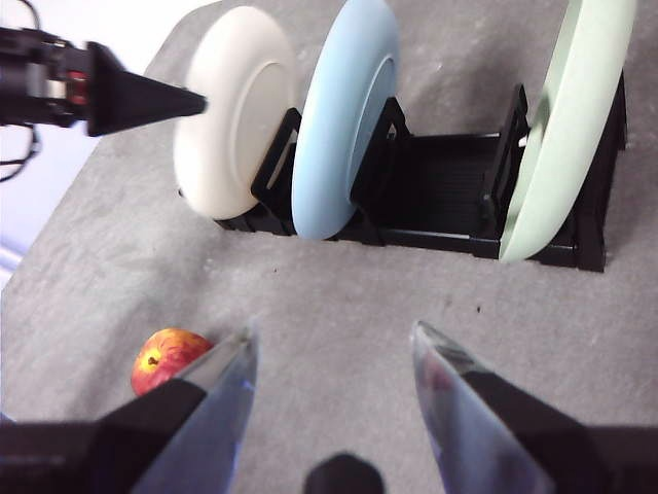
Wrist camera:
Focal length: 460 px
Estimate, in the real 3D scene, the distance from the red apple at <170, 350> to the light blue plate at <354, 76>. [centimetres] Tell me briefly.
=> Best guess: 28.1 cm.
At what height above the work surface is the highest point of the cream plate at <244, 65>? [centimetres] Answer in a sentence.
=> It reaches 18.5 cm.
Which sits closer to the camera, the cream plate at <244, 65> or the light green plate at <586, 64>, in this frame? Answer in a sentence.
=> The light green plate is nearer.
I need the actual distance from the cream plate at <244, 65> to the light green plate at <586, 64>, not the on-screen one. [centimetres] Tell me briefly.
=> Somewhere around 27.8 cm.
